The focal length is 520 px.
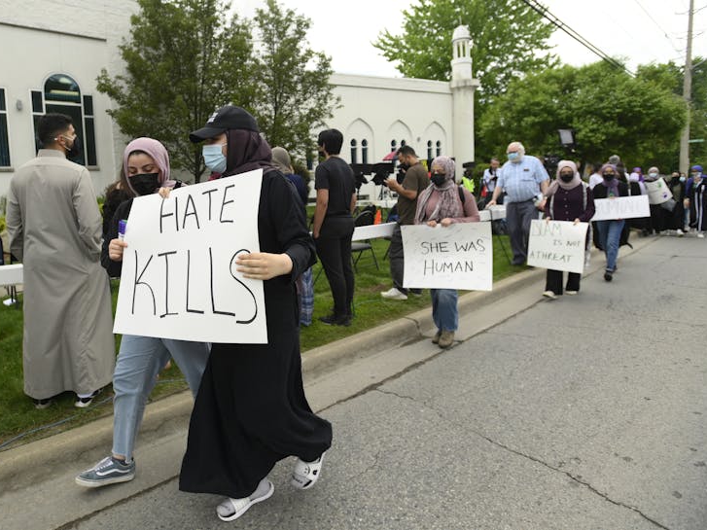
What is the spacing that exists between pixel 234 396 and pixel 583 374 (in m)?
3.14

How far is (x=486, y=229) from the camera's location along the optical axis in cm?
509

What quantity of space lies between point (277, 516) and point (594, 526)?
4.90 ft

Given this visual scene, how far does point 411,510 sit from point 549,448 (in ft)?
3.48

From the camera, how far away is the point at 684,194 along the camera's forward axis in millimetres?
14453

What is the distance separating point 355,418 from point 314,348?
1.25 m

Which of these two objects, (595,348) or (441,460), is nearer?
(441,460)

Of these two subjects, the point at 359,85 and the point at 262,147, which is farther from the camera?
the point at 359,85

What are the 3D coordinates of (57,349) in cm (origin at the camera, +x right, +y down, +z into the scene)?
(-200, 57, 353)

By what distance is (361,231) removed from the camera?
623 cm

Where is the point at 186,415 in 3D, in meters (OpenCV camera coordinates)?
(-1.18, 1.06, 3.67)

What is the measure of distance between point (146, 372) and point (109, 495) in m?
0.71

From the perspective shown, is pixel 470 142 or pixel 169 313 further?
pixel 470 142

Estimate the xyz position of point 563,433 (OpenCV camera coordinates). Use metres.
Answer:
(1.34, 1.08, 3.33)

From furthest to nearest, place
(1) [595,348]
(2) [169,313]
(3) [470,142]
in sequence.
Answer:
(3) [470,142] > (1) [595,348] > (2) [169,313]

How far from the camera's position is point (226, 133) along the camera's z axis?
2.35 meters

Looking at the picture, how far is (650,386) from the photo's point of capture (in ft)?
13.3

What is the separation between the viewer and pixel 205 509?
8.66 ft

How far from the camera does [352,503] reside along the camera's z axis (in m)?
2.66

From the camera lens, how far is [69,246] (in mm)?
3515

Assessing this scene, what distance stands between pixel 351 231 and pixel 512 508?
3366mm

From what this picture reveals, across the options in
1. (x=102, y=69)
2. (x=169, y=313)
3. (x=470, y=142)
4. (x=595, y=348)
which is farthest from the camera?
(x=470, y=142)

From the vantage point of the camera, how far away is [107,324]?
12.1 ft
